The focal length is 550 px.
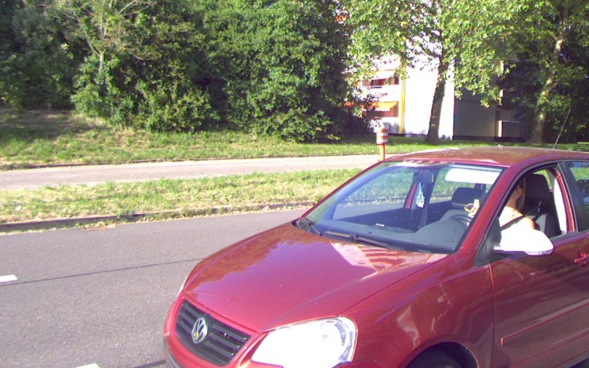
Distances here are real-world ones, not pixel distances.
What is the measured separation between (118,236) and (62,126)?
11.5 metres

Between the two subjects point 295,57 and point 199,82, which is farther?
point 199,82

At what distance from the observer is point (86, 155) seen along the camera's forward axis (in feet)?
55.2

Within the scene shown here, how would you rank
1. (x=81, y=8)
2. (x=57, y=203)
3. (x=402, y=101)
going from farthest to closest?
(x=402, y=101) > (x=81, y=8) > (x=57, y=203)

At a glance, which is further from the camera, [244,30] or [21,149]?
[244,30]

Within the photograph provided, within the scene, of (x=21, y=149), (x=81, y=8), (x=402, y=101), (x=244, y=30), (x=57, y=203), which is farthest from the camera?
(x=402, y=101)

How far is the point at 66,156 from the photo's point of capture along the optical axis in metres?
16.5

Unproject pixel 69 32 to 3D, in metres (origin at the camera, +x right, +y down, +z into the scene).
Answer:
(-7.97, -5.23, 19.97)

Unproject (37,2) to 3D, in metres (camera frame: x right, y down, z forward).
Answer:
(-9.79, -6.71, 21.44)

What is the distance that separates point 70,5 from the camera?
1897cm

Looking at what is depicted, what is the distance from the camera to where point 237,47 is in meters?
21.9

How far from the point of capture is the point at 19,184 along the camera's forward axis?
12.4 meters

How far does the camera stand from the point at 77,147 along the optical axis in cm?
1738

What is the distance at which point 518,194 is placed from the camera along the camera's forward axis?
3.53 metres

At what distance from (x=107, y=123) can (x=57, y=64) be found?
283 cm

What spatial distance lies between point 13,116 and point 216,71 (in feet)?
23.8

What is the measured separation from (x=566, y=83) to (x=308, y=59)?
2355 centimetres

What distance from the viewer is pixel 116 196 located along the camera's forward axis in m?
11.0

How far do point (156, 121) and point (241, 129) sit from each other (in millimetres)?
3309

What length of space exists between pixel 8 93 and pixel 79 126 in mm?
2633

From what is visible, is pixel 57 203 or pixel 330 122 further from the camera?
pixel 330 122

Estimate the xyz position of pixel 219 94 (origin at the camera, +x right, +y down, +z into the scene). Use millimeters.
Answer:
(-3080, -3555, 22915)

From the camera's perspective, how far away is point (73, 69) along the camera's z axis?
64.7ft
